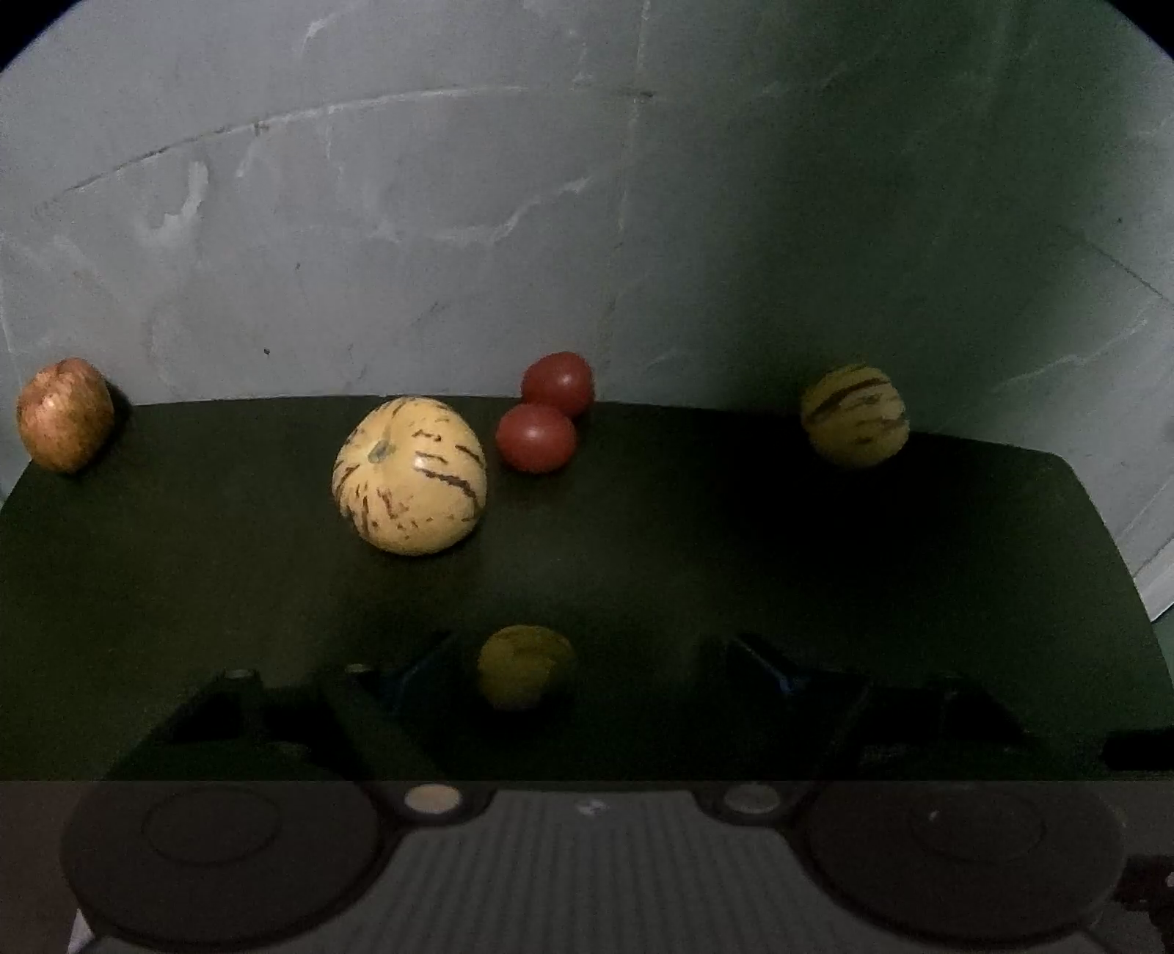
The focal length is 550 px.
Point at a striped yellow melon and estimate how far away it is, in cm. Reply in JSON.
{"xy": [409, 475], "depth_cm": 15.9}
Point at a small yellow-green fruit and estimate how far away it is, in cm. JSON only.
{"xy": [523, 665], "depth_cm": 14.5}
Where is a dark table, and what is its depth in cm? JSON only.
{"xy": [661, 558], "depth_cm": 20.3}
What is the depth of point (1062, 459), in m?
0.283
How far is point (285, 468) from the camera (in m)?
0.216
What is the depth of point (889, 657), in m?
0.181
